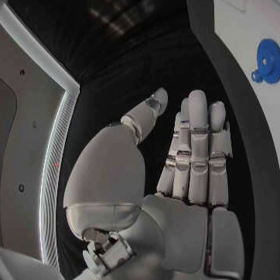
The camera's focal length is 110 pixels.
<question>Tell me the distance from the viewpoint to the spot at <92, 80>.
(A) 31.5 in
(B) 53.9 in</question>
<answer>B</answer>
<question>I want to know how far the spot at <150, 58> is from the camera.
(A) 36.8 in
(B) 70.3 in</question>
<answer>A</answer>
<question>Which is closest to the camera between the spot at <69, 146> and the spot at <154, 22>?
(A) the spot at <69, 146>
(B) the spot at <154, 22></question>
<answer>B</answer>
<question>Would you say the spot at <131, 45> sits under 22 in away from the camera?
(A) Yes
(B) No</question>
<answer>B</answer>
